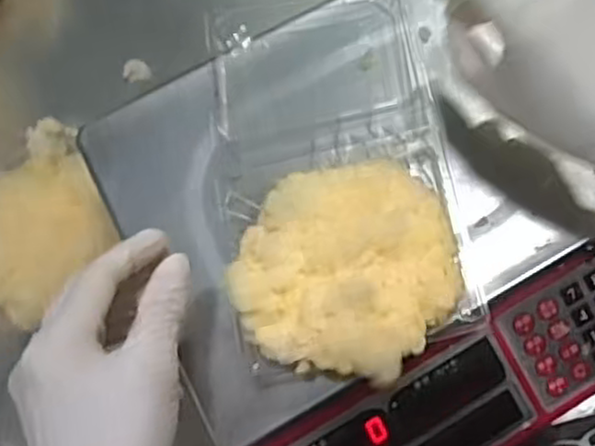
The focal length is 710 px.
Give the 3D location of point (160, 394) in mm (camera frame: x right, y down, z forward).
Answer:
(-55, 72, 342)

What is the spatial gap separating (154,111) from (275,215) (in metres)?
0.120

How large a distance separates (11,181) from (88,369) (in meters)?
0.262

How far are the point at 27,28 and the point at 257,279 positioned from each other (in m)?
0.389

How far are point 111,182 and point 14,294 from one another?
0.121 meters

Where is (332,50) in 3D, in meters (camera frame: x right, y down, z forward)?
(0.023, -0.112, 0.456)

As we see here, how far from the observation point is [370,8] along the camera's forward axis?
454 mm

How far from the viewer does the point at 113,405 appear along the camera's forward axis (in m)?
0.331

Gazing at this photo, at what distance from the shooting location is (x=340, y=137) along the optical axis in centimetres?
44.5

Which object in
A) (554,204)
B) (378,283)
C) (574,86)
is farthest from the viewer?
(554,204)

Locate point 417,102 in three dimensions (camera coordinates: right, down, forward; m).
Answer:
(0.075, -0.075, 0.435)

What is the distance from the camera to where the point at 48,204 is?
55.4 cm

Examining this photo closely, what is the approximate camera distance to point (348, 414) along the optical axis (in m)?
0.446

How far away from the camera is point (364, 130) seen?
44.3cm

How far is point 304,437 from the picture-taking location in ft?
1.485

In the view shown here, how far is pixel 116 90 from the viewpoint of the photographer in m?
0.604

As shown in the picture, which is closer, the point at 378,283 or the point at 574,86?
the point at 574,86

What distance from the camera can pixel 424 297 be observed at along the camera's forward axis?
37.0cm

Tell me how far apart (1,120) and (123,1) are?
138 millimetres

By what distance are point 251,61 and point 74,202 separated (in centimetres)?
17.8

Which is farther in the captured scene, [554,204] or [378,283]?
[554,204]

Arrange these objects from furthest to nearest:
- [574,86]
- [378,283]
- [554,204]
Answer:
[554,204], [378,283], [574,86]
